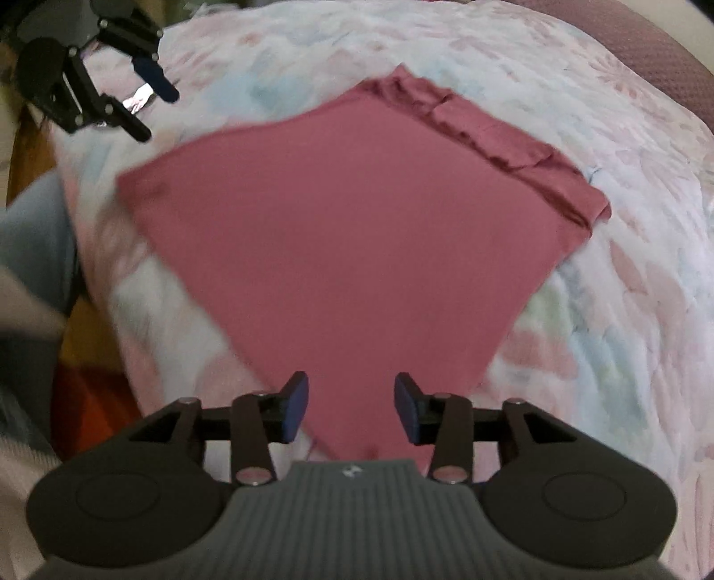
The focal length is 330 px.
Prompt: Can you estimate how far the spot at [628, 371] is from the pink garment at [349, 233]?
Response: 32.7 cm

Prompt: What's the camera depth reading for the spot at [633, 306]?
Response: 31.2 cm

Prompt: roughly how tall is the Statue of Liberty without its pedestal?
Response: It's about 46 metres tall from its base to the torch.

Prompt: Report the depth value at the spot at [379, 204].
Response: 30.5 cm

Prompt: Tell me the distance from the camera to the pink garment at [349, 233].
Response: 28.1 cm

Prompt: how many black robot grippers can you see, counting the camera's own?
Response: Two grippers

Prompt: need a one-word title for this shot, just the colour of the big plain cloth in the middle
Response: Pink

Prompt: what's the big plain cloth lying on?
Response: The cloth is lying on a pale floral-patterned fabric cover.

